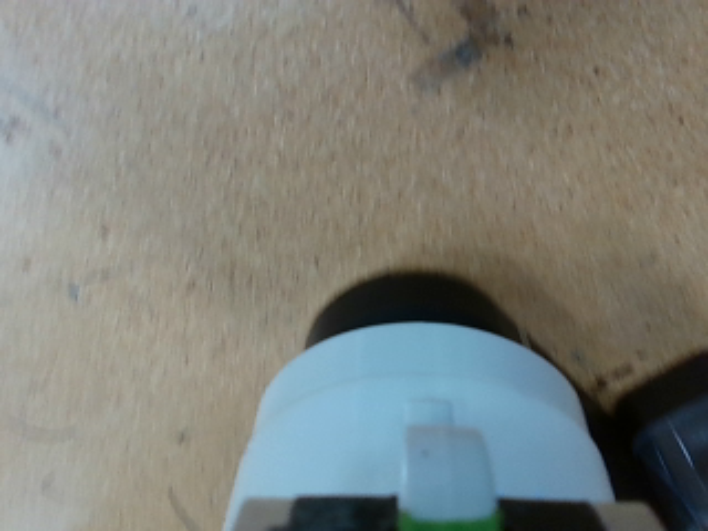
Input: Is the spot at (87, 153) out past 60 centimeters from the camera? (Y/N)
Output: N
Input: Looking at this photo, what's the depth of the spot at (664, 319), in cm?
Output: 38
Input: Work out how far the spot at (662, 89) is from the camera's viewpoint. In cm, please.
Output: 30
Input: I'm wondering how far the spot at (262, 180) is from the spot at (200, 129). In cm, please.
Output: 4
